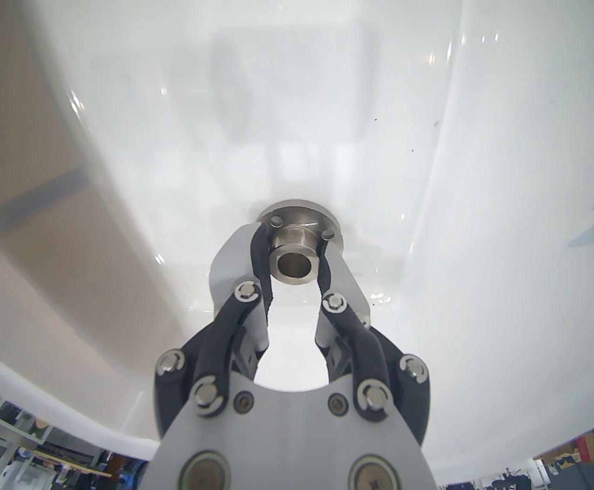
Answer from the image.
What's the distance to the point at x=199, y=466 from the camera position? 4.8 centimeters.
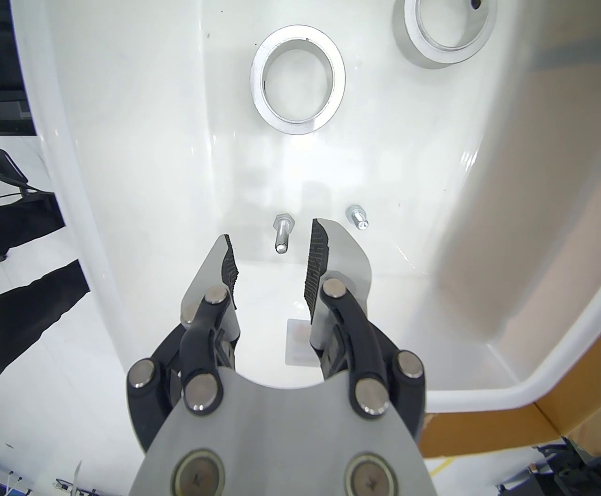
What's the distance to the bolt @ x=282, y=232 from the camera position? 14.8 centimeters.
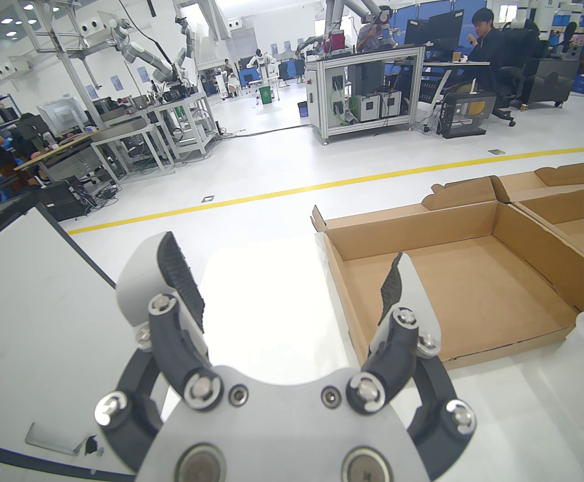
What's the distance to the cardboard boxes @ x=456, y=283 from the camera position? 32.5 centimeters.
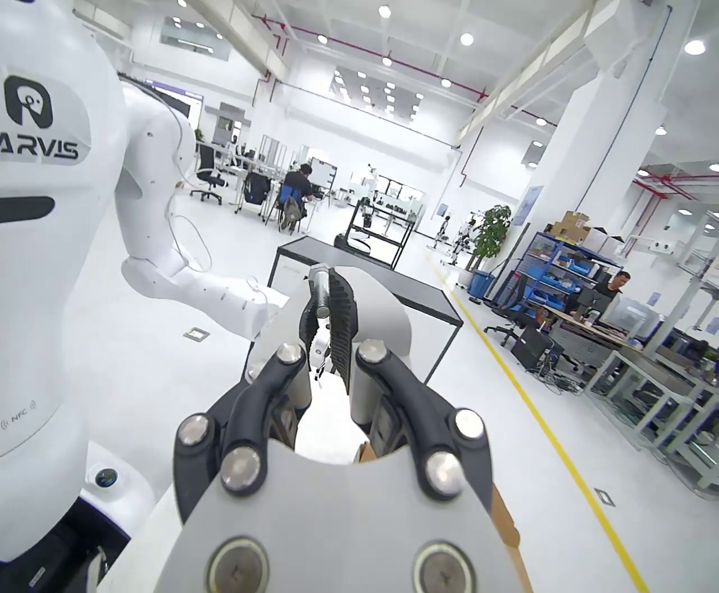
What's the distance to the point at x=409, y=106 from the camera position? 664.8 centimeters.
